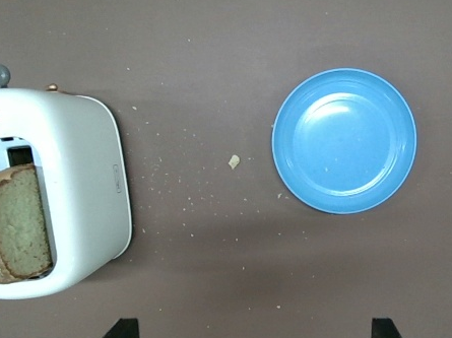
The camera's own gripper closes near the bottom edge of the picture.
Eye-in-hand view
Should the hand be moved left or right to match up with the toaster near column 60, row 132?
The toaster near column 60, row 132? left.
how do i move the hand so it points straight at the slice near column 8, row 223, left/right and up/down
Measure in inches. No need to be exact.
Approximately 10 inches left and 0 inches up.
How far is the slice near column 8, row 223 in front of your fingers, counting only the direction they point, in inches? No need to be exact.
Approx. 8 inches.
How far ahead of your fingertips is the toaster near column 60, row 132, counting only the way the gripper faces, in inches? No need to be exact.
Approx. 10 inches.
